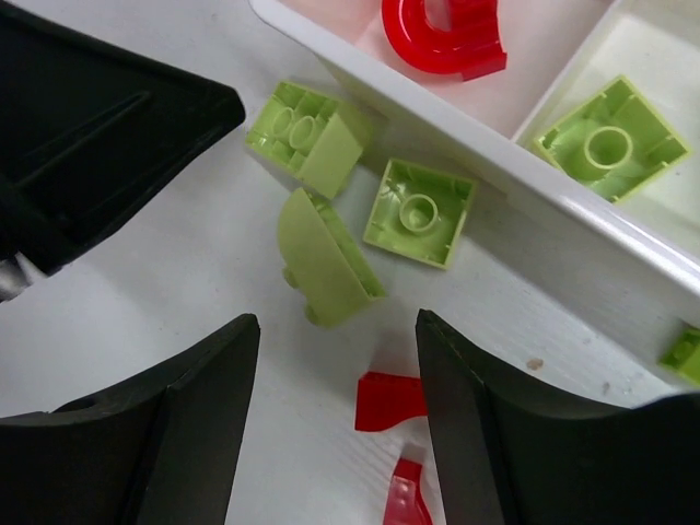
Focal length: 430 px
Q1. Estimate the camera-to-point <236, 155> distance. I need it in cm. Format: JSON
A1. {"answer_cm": 19.5}

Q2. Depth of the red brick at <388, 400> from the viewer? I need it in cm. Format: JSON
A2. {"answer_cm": 15.9}

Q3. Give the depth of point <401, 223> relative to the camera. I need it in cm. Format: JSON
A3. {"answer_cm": 15.6}

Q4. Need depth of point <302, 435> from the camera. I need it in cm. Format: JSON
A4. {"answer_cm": 18.2}

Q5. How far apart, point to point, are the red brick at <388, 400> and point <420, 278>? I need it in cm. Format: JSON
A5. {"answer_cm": 4.8}

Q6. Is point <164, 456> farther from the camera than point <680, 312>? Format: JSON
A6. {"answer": false}

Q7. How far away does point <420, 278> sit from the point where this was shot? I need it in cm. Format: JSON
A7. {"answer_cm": 17.2}

